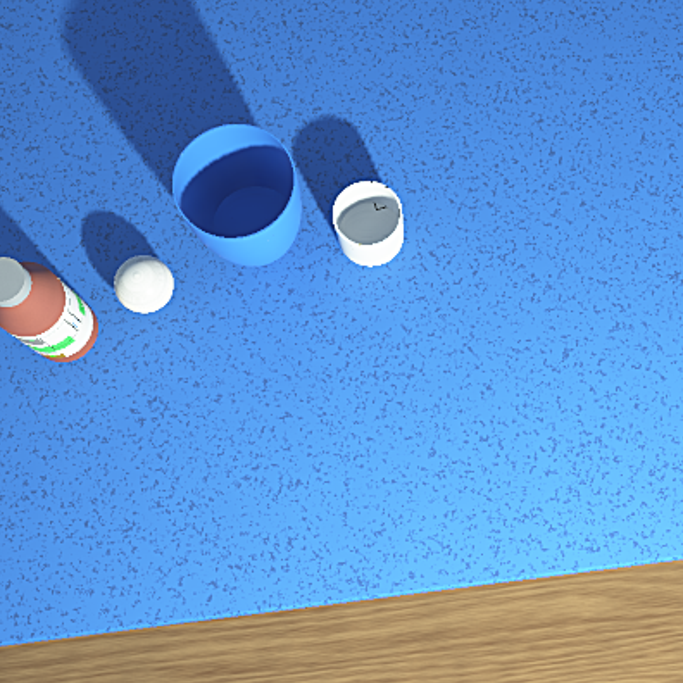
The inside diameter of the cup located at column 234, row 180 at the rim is 0.083 meters.
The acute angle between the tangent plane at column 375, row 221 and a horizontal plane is 0°.
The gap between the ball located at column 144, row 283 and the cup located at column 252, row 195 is 0.034 meters.
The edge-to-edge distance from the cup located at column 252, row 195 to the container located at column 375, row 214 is 0.023 meters.
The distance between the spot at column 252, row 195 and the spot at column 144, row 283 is 0.112 meters.
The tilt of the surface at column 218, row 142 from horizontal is 89°.
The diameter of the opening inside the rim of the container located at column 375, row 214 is 0.048 meters.
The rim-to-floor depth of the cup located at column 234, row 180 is 0.092 meters.
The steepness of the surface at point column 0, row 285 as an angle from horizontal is 0°.
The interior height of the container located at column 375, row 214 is 0.040 meters.
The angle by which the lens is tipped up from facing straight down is 14°.
